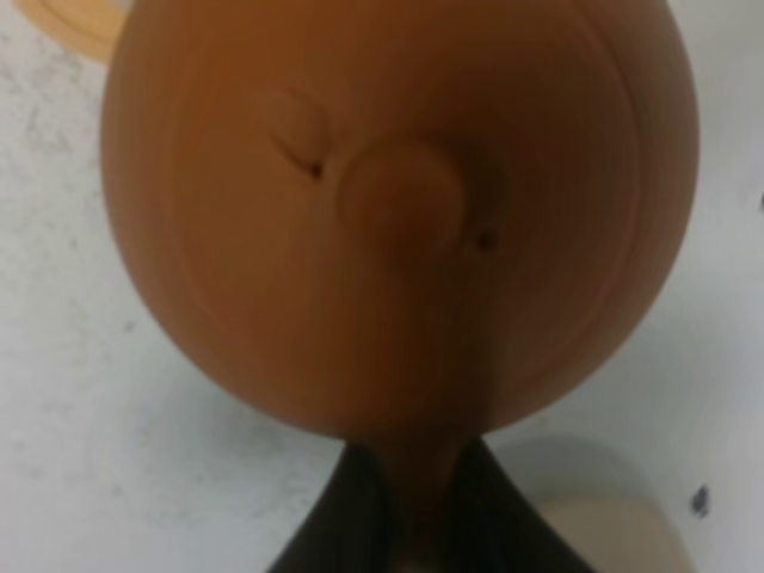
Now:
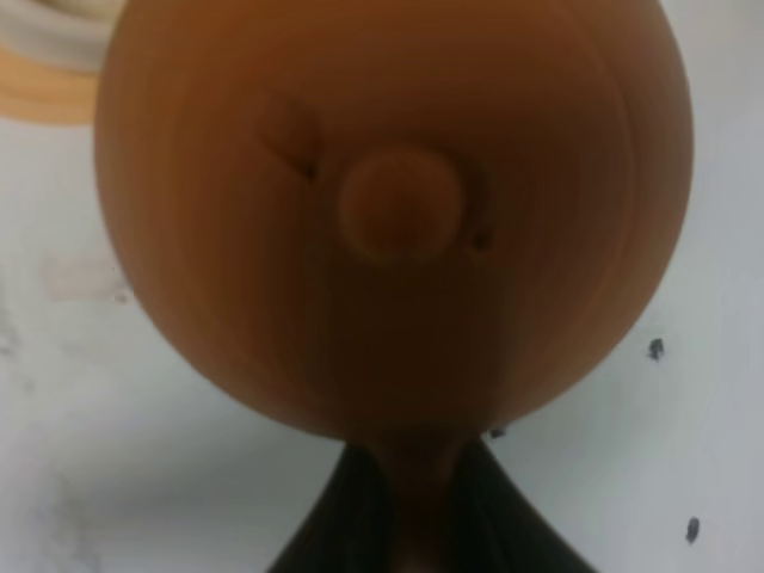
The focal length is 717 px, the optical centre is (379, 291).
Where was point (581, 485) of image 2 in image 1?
[704, 343]
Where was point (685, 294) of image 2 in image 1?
out of view
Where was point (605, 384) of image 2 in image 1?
[718, 244]
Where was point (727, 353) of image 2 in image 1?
out of view
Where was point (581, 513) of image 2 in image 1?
[708, 370]
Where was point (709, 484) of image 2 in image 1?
out of view
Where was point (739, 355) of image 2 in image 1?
out of view
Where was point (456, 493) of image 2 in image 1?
on the gripper
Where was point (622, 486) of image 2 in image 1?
[748, 341]
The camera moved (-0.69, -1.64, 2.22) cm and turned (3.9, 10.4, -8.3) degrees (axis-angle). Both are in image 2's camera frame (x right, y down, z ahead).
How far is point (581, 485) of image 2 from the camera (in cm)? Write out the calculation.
In image 1: (704, 343)
Lens distortion: small
With the camera's turn undone = (704, 343) rotated by (-3.9, -10.4, 8.3) degrees = (547, 423)
Disparity in y = 423 − 485 = -62 px
Pixels from centre = 423 − 291 = 132 px
Depth = (focal length × move down − pixels from centre × move ahead) ÷ disparity = (717 × (-1.64) − 132 × 2.22) ÷ (-62) = (-1175.88 − 293.04) ÷ (-62) = -1468.92 ÷ (-62) = 23.7 cm
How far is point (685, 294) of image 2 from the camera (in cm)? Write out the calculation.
In image 1: out of view, so can't triangulate
Depth ≈ 26.1 cm
